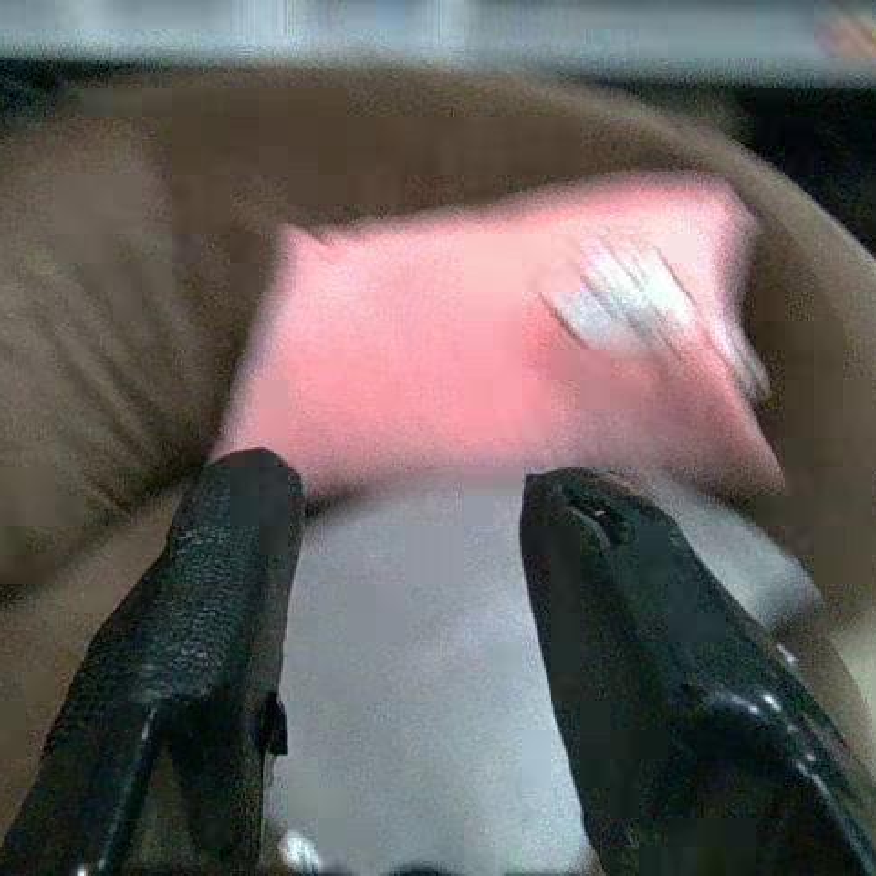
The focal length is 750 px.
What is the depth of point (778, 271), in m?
0.57
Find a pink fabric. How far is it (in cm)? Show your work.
Position in the image: (409, 351)
Opposite edges: (254, 337), (738, 330)
Size in the image = √((738 − 254)² + (337 − 330)²) = 484 px
Physical size ≈ 35.1 cm
Distance from the camera = focal length × physical size ÷ size in the image = 750 × 35.1 ÷ 484 = 54.4 cm
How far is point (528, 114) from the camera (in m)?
0.71
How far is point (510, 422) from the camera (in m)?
0.52
